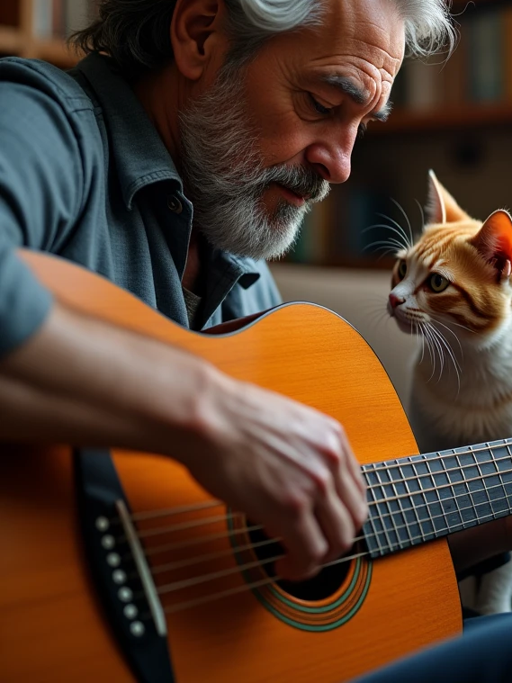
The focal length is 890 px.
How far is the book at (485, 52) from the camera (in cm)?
312.3
